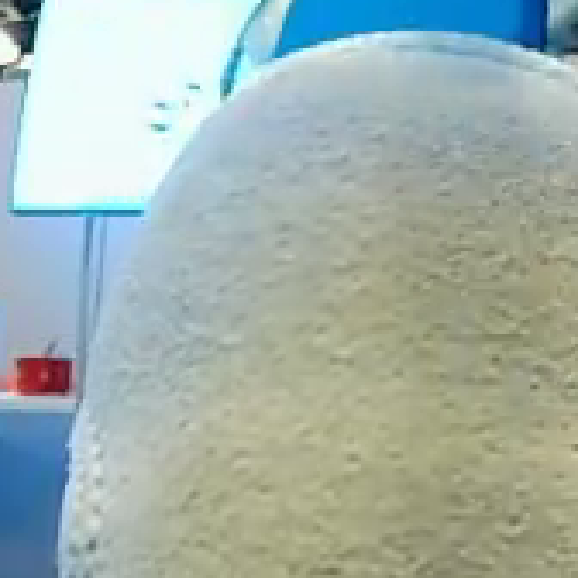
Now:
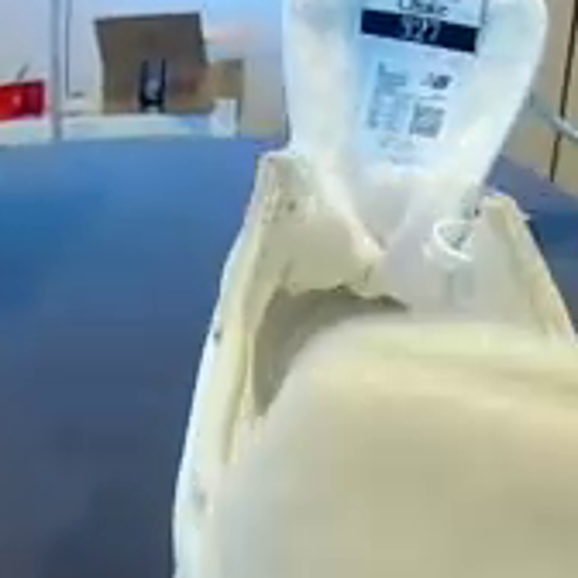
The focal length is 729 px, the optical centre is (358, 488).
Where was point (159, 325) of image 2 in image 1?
hidden
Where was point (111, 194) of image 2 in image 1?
hidden
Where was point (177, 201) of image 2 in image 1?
hidden
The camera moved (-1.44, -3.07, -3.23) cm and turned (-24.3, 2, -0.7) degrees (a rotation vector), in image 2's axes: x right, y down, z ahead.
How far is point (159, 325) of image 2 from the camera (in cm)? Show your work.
Match in image 1: hidden, so can't triangulate
Depth by eye ≈ 36.1 cm
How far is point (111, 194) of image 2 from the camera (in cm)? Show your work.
Match in image 1: hidden, so can't triangulate
Depth by eye ≈ 60.6 cm
